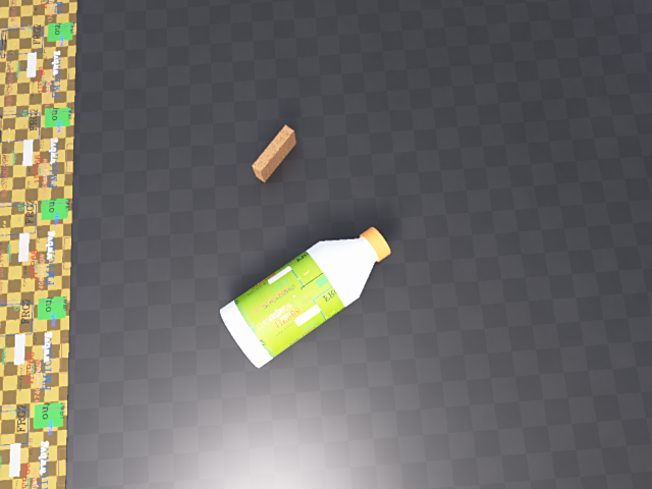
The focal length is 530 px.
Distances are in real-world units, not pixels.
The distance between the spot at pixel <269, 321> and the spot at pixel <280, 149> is 171 mm.
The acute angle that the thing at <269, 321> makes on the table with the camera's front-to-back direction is 57°.
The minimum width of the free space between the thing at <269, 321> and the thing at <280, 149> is 89 mm.
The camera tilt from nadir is 12°.
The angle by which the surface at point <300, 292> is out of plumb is 88°.
